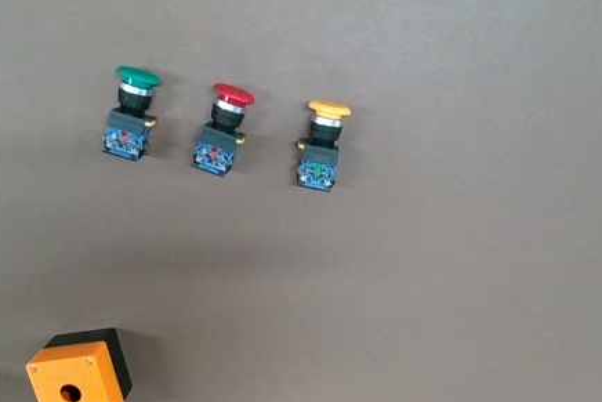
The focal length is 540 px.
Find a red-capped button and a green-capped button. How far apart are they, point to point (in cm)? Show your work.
Red-capped button: pixel (234, 96), depth ~ 46.6 cm
Green-capped button: pixel (136, 76), depth ~ 46.1 cm
Offset in the image plane ~ 8.6 cm
Depth offset = 46.6 - 46.1 = 0.5 cm
Distance = sqrt(offset in the image plane**2 + depth offset**2) = sqrt(8.6**2 + 0.5**2) = 8.6 cm
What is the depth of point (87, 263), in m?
0.55
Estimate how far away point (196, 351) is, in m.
0.58
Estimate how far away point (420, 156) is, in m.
0.51
